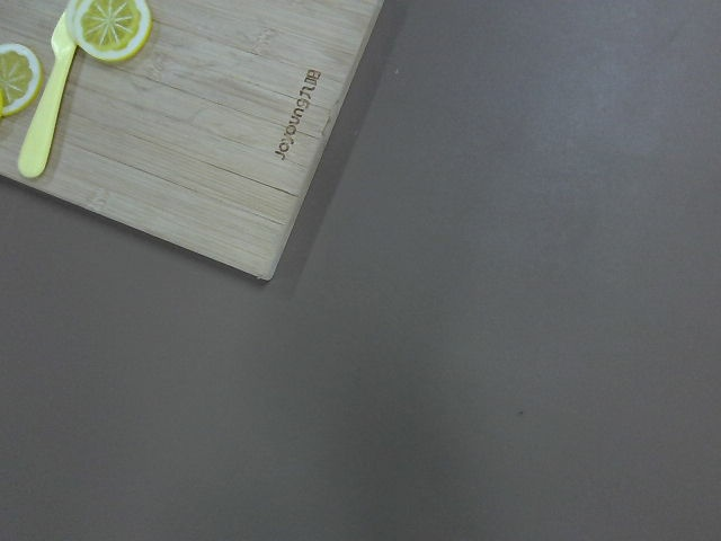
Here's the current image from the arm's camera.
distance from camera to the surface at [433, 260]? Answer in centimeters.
around 37.3cm
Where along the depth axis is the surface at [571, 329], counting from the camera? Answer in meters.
around 0.356m
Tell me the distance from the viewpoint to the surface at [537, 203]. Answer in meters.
around 0.368m
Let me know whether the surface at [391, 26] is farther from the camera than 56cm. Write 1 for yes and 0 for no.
0
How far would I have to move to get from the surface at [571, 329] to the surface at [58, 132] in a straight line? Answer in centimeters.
around 40.9cm
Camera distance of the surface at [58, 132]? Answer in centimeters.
around 40.2cm
